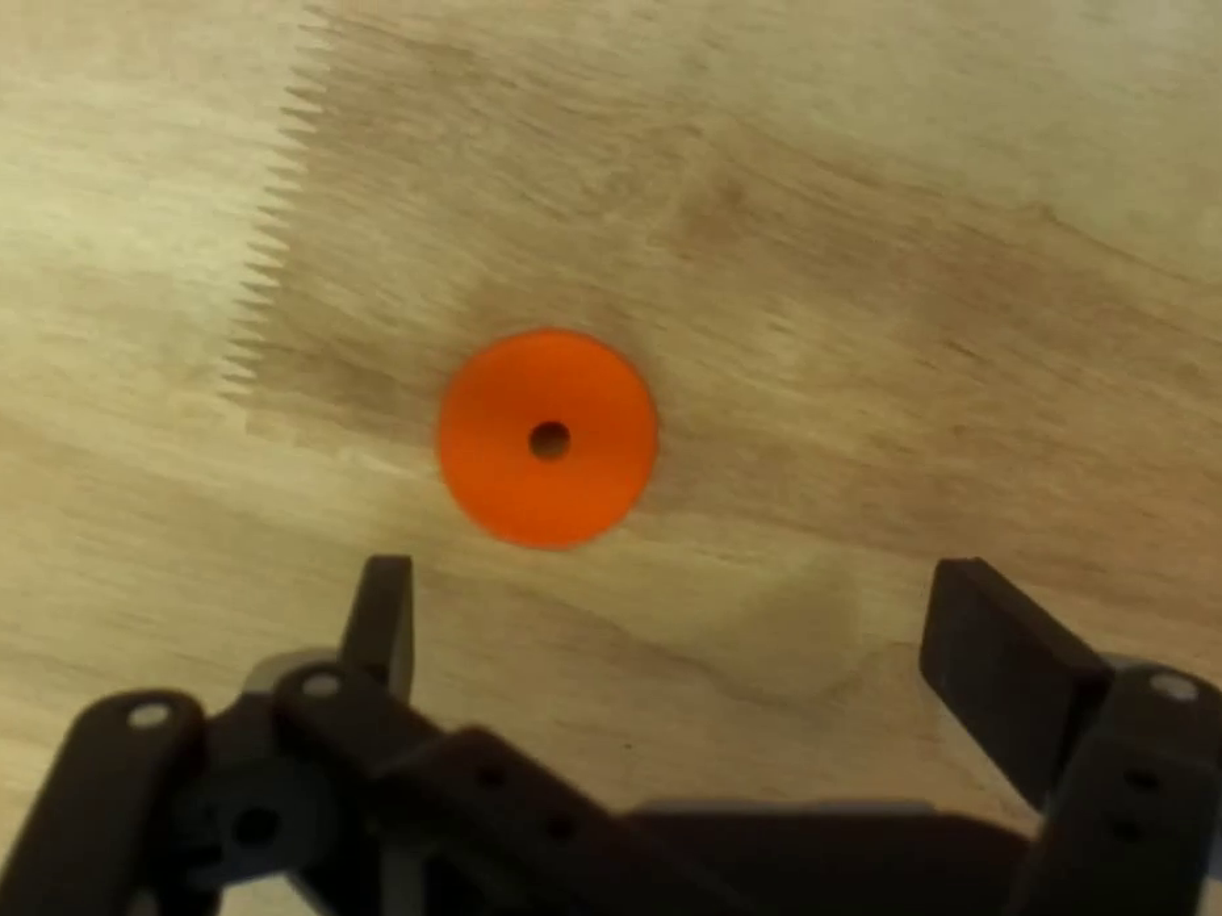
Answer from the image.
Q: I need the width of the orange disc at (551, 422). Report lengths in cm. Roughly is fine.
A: 4 cm or so.
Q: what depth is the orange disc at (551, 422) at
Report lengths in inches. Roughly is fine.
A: Estimated at 6 in.
